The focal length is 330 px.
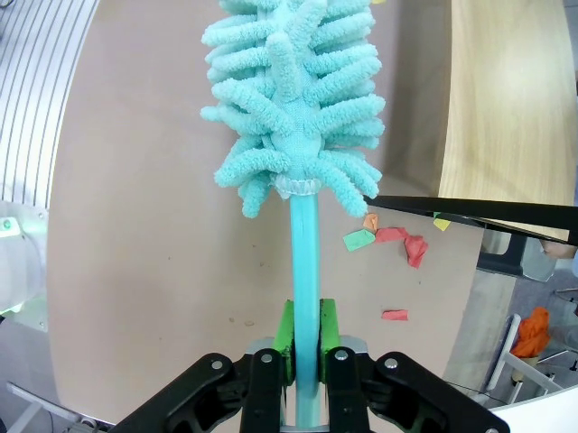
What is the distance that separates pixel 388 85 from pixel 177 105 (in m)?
0.26

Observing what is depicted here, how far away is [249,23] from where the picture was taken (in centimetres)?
10.4

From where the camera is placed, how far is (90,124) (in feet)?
1.12

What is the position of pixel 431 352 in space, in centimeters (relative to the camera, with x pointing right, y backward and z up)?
(21.5, -43.0, -19.1)

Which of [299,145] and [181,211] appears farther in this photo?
[181,211]

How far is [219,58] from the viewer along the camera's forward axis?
10.7cm

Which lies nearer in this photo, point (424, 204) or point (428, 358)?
point (424, 204)

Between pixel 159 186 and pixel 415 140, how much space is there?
32.4 cm

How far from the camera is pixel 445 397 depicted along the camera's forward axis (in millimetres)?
80

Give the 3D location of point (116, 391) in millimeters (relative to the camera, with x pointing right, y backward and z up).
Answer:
(-246, -380, -238)

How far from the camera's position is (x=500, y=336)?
4.700 feet

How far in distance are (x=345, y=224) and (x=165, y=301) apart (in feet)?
0.79

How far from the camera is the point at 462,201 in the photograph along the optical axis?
0.19m

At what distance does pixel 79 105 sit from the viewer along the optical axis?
335 mm

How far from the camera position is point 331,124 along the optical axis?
0.339 feet

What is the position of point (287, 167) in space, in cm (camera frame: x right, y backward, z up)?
(0.0, -10.6, 1.9)

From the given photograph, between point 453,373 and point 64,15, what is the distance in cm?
202.5

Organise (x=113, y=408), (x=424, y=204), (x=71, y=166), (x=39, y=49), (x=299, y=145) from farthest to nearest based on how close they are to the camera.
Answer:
(x=39, y=49) > (x=113, y=408) > (x=71, y=166) > (x=424, y=204) > (x=299, y=145)

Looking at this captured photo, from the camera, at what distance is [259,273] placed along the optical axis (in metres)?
0.39

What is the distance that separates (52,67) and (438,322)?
0.78 m

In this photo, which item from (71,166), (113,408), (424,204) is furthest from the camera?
(113,408)

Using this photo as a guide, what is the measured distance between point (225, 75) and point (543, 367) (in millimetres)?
2464
